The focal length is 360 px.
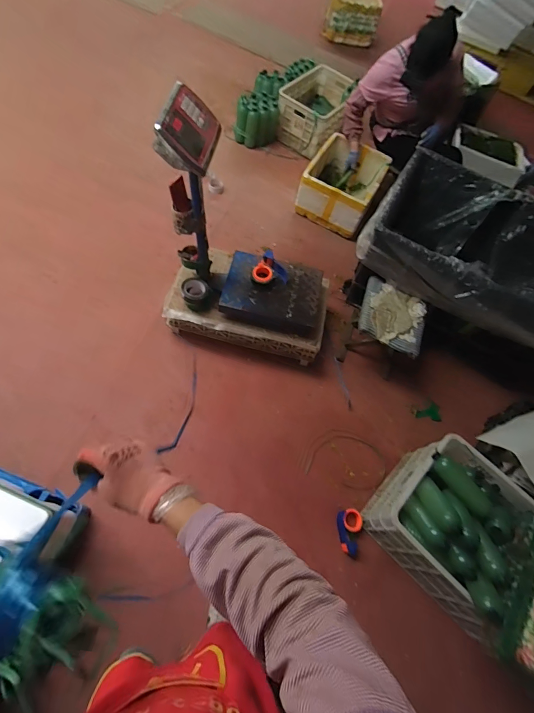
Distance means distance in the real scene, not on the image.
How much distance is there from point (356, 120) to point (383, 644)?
2.339 metres

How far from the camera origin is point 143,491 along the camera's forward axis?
0.436 meters

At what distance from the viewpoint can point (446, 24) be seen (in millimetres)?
1397

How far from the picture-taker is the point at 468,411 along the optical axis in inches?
61.01

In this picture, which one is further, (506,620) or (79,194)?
(79,194)

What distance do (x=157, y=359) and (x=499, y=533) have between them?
4.783 ft

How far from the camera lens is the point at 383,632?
1250mm

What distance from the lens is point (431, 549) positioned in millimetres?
1136

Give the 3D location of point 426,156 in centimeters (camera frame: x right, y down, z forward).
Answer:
(71.5, -89.5, 158.9)

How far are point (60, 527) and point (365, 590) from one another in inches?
42.88

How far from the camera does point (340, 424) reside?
1544 mm

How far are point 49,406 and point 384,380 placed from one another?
1461 mm

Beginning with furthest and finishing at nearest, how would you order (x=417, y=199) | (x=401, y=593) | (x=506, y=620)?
1. (x=417, y=199)
2. (x=401, y=593)
3. (x=506, y=620)

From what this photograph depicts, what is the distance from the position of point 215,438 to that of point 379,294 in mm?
918

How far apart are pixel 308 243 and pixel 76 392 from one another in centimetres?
133.0

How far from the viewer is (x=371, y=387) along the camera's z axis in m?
1.704

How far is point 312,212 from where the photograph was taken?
6.346 ft

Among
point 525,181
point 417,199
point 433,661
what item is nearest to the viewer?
point 433,661

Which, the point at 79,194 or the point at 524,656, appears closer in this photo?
the point at 524,656

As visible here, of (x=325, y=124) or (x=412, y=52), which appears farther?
(x=325, y=124)

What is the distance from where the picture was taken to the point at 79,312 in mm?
1667

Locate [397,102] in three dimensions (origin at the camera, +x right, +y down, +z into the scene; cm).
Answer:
(64.8, -125.8, 176.0)

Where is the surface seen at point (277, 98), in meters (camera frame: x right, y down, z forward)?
(0.065, -1.543, 2.127)
